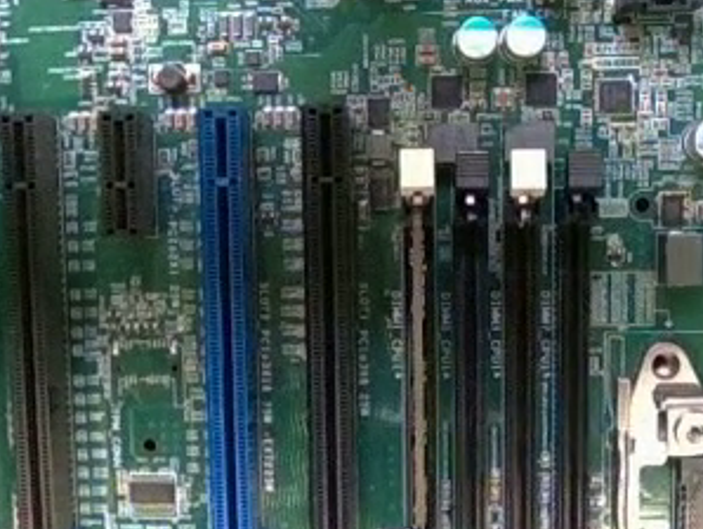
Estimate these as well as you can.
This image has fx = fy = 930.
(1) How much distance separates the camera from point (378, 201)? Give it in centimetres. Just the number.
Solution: 18.9
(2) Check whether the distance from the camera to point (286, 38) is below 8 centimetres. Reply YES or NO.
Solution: NO
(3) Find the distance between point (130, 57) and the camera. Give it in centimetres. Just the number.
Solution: 19.3
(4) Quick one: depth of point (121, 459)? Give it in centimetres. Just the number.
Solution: 19.8
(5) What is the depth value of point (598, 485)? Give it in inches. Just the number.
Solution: 7.4
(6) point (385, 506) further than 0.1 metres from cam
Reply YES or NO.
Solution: YES
